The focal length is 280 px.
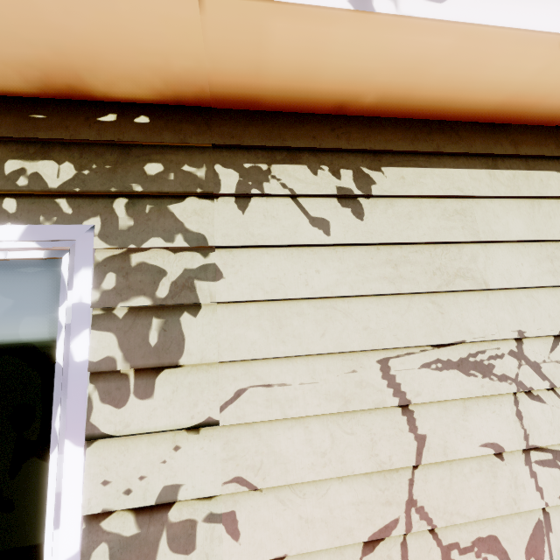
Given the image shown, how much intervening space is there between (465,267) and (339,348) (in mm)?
788

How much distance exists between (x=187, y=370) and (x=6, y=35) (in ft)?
4.53

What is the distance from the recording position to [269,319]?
124cm

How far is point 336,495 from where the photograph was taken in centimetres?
116

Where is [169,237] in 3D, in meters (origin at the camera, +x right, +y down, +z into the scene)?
(-0.48, -0.19, 1.23)

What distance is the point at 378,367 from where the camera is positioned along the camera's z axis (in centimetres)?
127

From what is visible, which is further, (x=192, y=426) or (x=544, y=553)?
(x=544, y=553)

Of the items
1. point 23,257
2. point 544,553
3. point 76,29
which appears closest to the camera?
point 76,29

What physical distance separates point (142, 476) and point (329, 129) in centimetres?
175

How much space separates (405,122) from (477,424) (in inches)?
61.4

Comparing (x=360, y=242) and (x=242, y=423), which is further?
(x=360, y=242)

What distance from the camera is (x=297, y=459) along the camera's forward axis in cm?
115

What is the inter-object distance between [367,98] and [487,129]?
780 mm

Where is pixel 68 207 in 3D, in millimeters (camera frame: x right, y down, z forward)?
(-903, -308, 1196)

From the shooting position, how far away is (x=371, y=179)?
142 cm

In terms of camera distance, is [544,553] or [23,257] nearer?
[23,257]

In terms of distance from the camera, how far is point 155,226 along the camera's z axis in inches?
48.4

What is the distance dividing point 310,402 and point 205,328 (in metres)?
0.55

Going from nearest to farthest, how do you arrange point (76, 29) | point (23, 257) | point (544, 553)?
1. point (76, 29)
2. point (23, 257)
3. point (544, 553)

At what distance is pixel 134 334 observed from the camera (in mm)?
1147

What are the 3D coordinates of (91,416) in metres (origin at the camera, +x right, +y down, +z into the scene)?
(-0.72, 0.52, 1.07)

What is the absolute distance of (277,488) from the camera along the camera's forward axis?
113cm

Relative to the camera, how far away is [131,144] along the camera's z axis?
1285 mm
